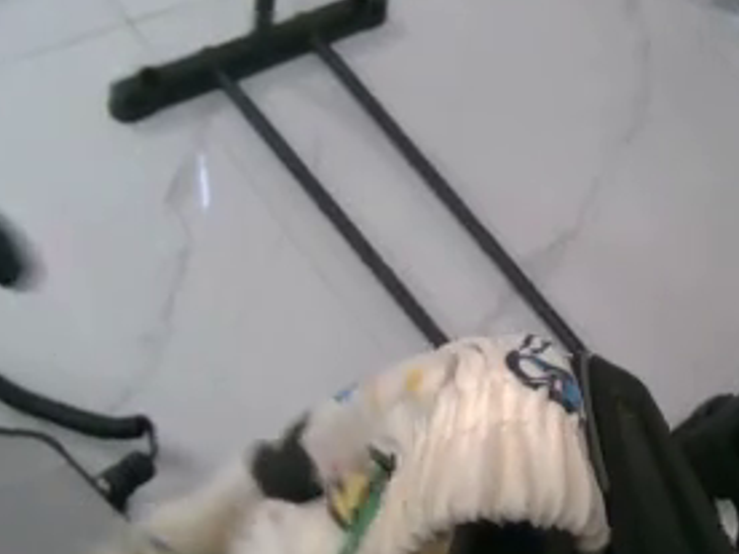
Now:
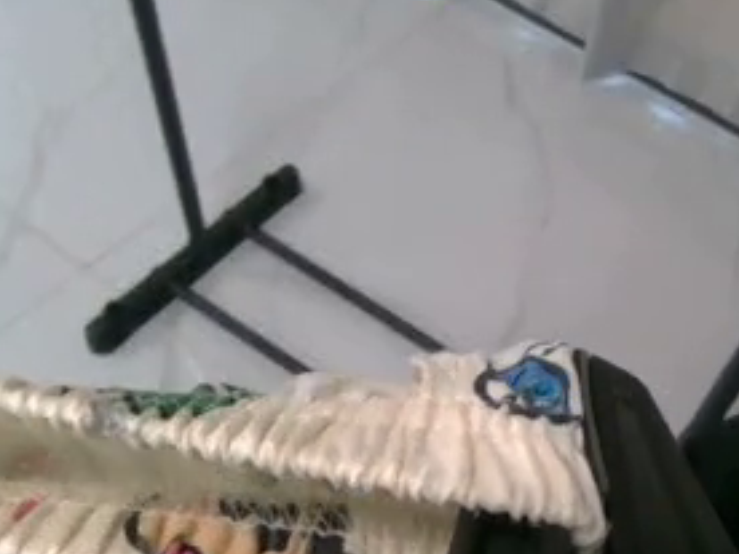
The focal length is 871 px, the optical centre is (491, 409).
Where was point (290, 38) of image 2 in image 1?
out of view
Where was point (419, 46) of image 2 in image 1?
out of view
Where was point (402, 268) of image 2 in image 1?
[468, 138]
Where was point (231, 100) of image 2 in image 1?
out of view
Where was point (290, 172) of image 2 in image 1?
out of view
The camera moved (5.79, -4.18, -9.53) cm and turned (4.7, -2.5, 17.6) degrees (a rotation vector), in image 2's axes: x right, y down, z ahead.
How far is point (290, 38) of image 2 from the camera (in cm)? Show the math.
Match in image 1: out of view, so can't triangulate
Estimated depth ≈ 151.1 cm
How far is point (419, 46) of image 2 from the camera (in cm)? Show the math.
Match in image 1: out of view, so can't triangulate
Estimated depth ≈ 154.1 cm
